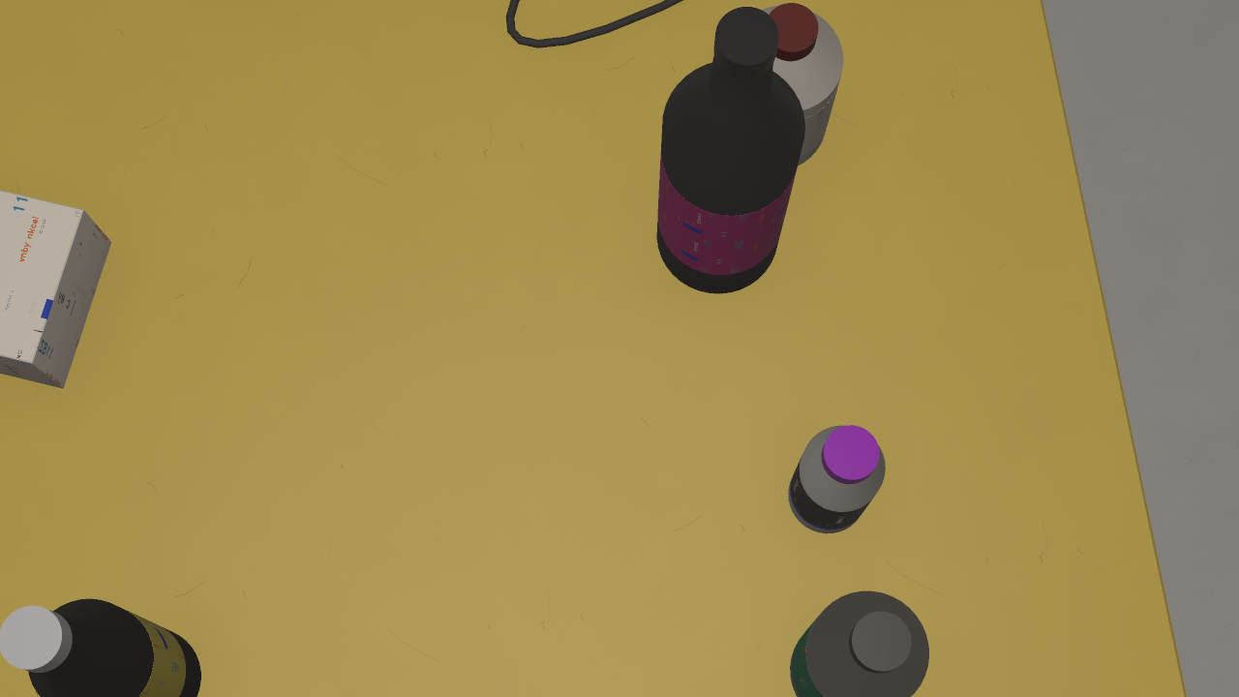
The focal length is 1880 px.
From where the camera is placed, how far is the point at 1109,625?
1115 millimetres

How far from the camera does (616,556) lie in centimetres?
112.7

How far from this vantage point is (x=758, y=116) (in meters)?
0.95

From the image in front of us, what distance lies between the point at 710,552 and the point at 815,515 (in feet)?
0.25

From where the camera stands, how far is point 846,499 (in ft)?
3.40

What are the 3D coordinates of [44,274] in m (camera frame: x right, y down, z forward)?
(-0.338, -0.044, 1.106)

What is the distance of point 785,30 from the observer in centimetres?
105.9

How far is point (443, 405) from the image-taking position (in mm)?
1151

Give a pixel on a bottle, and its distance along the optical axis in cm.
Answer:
[836,478], 101.5 cm

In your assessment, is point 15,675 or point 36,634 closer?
point 36,634

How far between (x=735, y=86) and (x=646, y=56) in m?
0.31

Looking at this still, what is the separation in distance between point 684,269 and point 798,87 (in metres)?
0.13

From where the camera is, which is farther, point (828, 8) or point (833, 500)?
point (828, 8)

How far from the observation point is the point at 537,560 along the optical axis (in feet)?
3.69

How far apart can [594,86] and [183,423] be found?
0.33m

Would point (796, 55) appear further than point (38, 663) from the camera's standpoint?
Yes

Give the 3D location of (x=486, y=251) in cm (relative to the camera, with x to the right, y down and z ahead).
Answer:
(-8.3, -6.1, 117.6)

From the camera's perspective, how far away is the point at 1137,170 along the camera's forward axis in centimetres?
201.8
